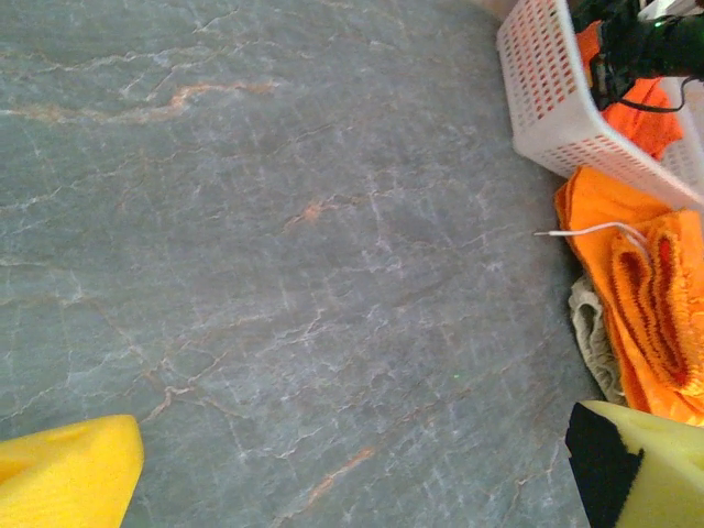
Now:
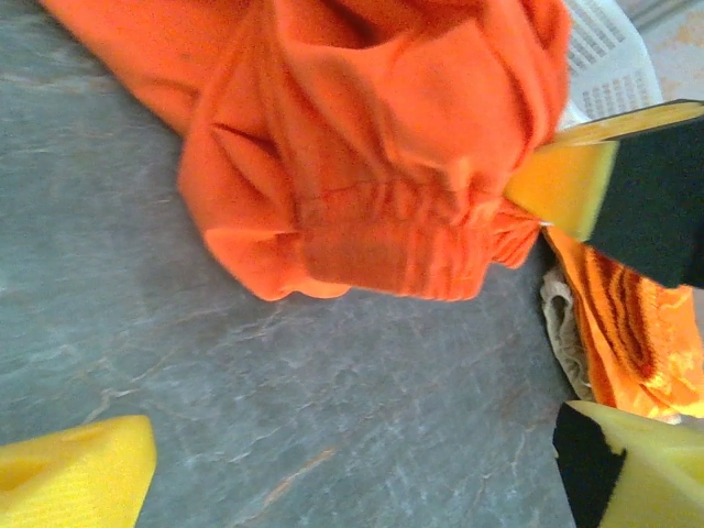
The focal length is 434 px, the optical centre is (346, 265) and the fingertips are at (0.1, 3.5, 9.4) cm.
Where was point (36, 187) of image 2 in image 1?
[108, 206]
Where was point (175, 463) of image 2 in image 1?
[228, 457]
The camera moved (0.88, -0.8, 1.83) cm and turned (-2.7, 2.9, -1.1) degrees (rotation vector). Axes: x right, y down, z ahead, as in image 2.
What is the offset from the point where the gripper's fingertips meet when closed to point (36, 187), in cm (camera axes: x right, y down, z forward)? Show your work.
Match in image 1: (108, 206)
Lens distortion: small
Corrected for the turn = (108, 206) rotated by (2.7, -2.9, 1.1) degrees = (78, 178)
Parallax in x = 78 - 36 = 42 px
Pixels from centre = 78 - 346 = -268 px
Depth = (focal length · move right - pixels from centre · move ahead) / parallax = (434 · 0.88 - (-268) · 1.83) / 42 = (381.92 - (-490.44)) / 42 = 872.36 / 42 = 20.8 cm
Right of the camera ≈ -15.0 cm
Down from the camera ≈ -3.8 cm
Offset = (right, down, depth) - fingertips = (-15.0, -3.8, 20.8) - (0.1, 3.5, 9.4) = (-15.1, -7.3, 11.4) cm
If I closed now, would that point be between the fingertips? no
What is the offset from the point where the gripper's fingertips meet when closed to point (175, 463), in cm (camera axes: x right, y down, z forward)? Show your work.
Match in image 1: (228, 457)
Lens distortion: small
Corrected for the turn = (228, 457) rotated by (2.7, -2.9, 1.1) degrees = (203, 433)
Parallax in y = 433 - 463 = -30 px
Pixels from centre = 433 - 265 = 168 px
Depth = (focal length · move down - pixels from centre · move ahead) / parallax = (434 · (-0.8) - 168 · 1.83) / (-30) = (-347.2 - 307.44) / (-30) = -654.64 / (-30) = 21.8 cm
Right of the camera ≈ -8.7 cm
Down from the camera ≈ 10.1 cm
Offset = (right, down, depth) - fingertips = (-8.7, 10.1, 21.8) - (0.1, 3.5, 9.4) = (-8.8, 6.6, 12.4) cm
If I closed now, would that point be between the fingertips? no
